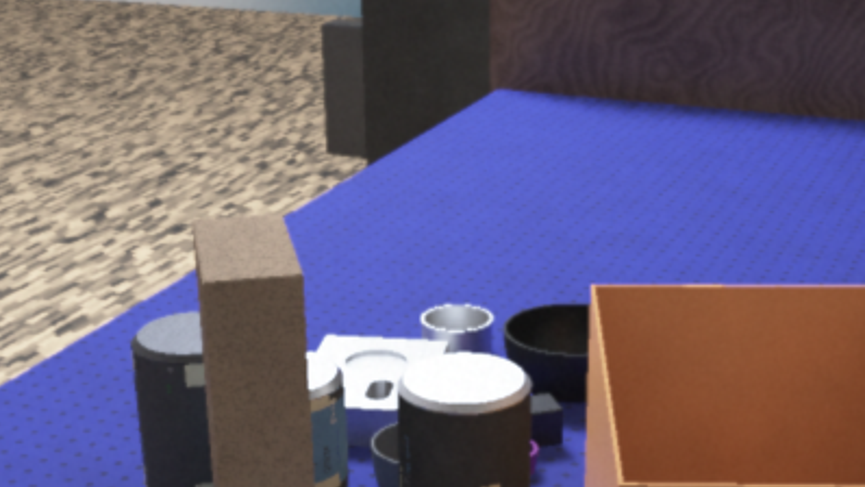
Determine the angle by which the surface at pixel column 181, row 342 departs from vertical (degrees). 90°
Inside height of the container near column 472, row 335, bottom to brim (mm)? 21 millimetres
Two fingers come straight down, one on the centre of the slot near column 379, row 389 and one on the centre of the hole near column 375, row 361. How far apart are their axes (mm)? 49 millimetres
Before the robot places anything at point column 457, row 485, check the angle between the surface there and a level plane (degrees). 90°
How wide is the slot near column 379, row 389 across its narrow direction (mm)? 18 millimetres
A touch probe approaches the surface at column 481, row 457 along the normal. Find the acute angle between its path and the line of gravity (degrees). 90°
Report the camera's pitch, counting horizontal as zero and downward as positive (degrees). 19°
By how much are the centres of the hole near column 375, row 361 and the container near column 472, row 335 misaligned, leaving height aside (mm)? 99 millimetres
